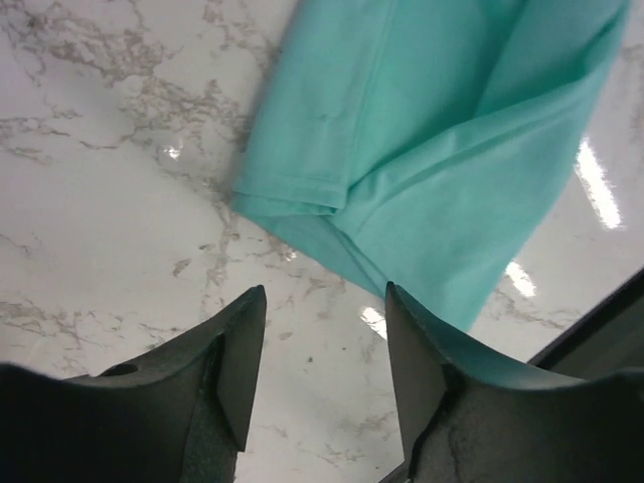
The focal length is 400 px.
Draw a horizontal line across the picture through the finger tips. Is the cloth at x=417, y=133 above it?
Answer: yes
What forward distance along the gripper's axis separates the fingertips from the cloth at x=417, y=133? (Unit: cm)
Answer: approximately 12.7 cm
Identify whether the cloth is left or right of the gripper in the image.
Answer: right
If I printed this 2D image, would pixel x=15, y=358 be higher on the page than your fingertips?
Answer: no
